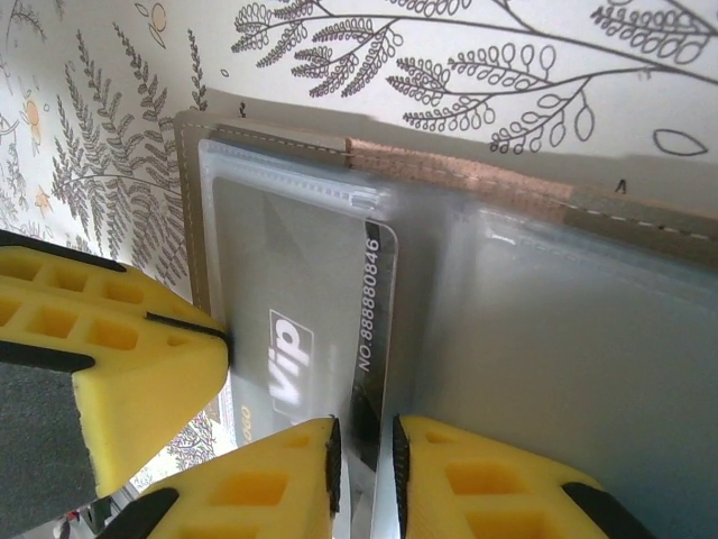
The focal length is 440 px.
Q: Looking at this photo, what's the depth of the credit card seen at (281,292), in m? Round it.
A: 0.10 m
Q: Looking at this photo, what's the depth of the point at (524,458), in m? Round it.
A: 0.07 m
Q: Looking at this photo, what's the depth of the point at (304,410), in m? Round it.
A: 0.11 m
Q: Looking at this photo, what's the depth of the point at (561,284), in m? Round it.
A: 0.07 m
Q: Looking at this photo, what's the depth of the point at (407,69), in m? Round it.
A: 0.08 m
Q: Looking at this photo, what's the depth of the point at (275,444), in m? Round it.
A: 0.08 m
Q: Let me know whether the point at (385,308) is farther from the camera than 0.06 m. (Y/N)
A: Y
